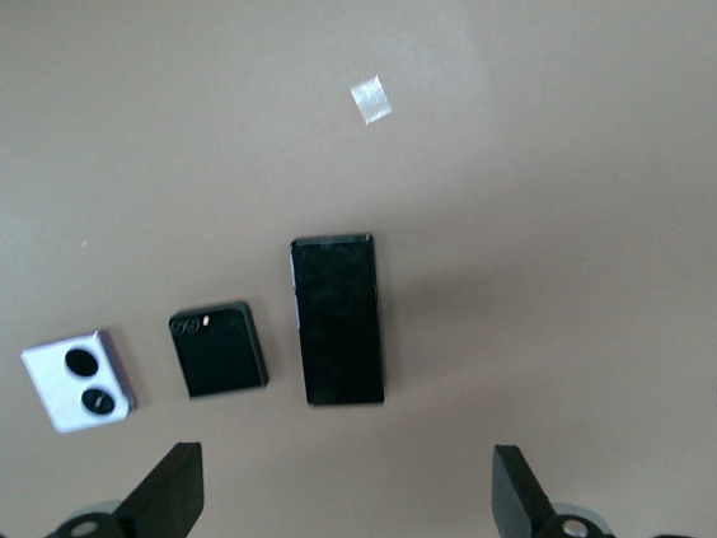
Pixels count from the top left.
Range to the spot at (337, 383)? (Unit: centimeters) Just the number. 44.8
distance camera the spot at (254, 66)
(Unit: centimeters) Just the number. 39.7
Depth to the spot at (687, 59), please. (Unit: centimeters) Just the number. 37.5
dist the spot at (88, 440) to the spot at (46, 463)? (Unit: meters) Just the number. 0.053
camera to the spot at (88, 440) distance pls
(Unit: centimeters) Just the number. 49.3
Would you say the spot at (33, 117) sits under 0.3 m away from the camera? No.
